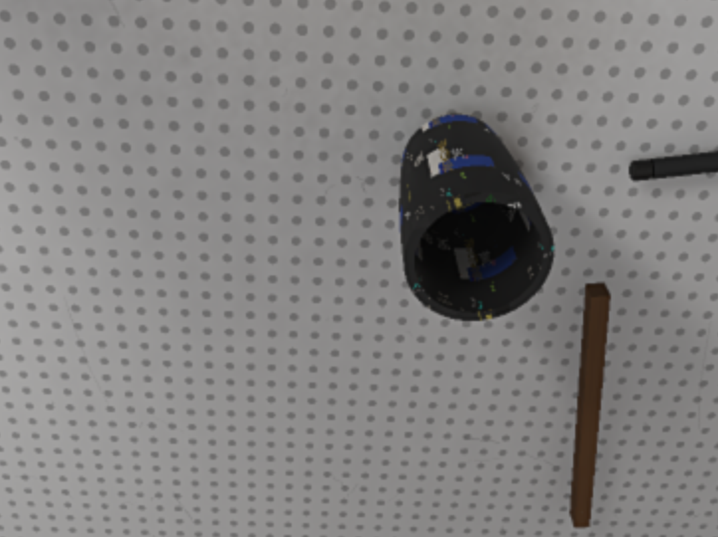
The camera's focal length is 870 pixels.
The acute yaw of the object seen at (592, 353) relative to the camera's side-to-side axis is 85°.
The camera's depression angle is 59°.
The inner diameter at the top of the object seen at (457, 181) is 5.4 centimetres.
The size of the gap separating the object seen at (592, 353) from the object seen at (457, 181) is 8.2 centimetres.
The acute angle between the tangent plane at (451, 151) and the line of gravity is 3°.
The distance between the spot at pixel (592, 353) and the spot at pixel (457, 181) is 18.7 centimetres.
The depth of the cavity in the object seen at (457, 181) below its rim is 8.9 centimetres.
